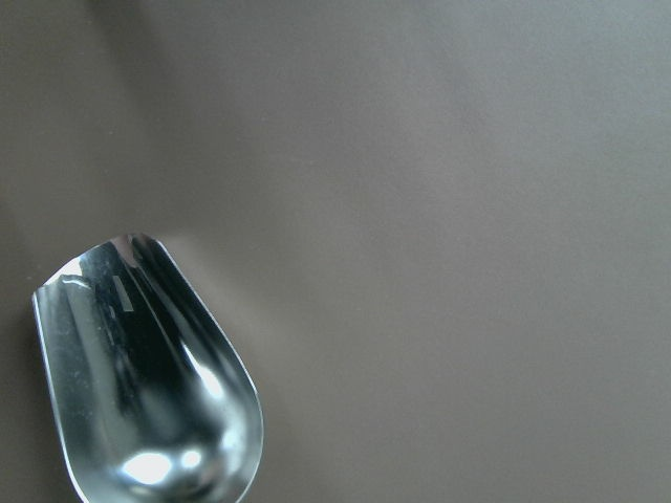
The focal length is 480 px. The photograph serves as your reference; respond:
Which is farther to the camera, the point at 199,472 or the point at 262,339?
the point at 262,339

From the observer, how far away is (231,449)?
0.788ft

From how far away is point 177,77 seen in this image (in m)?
0.255

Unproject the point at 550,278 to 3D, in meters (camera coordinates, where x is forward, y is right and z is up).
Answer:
(0.269, 0.119, -0.016)

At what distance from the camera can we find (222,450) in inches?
9.45

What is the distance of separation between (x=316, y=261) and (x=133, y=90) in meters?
0.132

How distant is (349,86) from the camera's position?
0.258 m

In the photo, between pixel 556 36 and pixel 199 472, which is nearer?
pixel 199 472

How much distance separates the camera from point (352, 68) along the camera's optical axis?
0.257 meters

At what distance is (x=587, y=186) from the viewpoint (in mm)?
266

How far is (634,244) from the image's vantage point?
269mm

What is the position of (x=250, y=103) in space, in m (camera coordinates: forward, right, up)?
(0.257, -0.046, 0.078)

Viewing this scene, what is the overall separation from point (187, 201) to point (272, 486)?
16.7 centimetres

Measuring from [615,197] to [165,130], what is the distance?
247 millimetres

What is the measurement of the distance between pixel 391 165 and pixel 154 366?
6.31 inches

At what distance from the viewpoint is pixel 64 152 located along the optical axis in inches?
10.09

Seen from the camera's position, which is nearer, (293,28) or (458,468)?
(293,28)

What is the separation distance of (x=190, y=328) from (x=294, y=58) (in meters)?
0.151

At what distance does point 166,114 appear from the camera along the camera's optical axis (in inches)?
10.09

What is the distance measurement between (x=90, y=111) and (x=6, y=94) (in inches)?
1.75

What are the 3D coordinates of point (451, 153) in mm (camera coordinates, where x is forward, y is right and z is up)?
(262, 62, 52)
